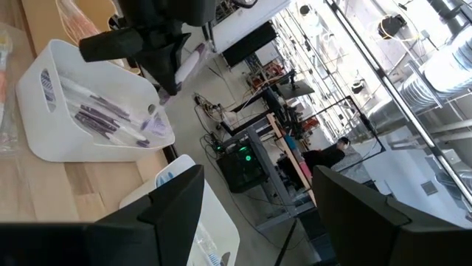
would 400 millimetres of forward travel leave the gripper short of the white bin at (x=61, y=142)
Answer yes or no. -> No
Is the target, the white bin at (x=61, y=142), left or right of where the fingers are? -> Left
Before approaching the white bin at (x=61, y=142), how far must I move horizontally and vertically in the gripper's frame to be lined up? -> 213 millimetres to the left, 51 millimetres down
